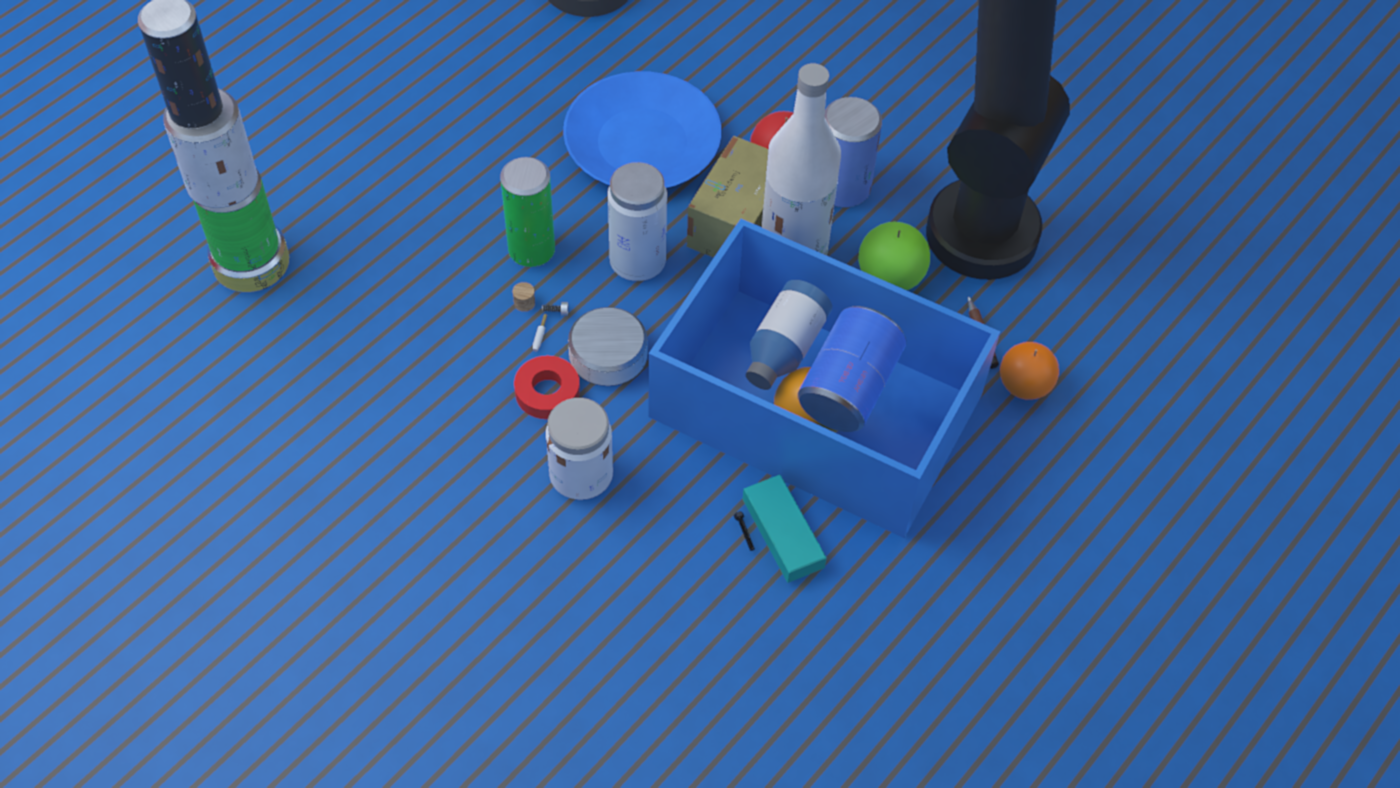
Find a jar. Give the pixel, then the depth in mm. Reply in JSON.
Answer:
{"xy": [637, 221], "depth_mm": 1854}

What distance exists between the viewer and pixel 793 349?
5.836ft

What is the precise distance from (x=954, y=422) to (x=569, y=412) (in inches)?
15.21

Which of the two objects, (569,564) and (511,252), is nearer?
(569,564)

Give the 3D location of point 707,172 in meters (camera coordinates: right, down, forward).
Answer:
(0.009, -0.260, 2.039)

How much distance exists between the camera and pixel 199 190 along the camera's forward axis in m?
1.780

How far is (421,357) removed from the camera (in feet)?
6.183

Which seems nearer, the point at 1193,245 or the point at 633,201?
the point at 633,201

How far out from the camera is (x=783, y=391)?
1793 millimetres

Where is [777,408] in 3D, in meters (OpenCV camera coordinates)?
(0.077, 0.014, 1.718)

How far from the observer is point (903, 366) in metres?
1.891

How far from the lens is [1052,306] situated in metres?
1.945

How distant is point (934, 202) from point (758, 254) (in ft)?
0.792

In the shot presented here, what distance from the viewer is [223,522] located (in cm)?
176.7

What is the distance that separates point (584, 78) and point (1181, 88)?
2.403 feet

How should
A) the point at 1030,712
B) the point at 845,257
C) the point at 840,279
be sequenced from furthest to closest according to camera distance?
the point at 845,257 > the point at 840,279 > the point at 1030,712

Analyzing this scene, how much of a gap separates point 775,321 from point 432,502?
0.399 m

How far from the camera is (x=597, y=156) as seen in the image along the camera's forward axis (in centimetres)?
203.9
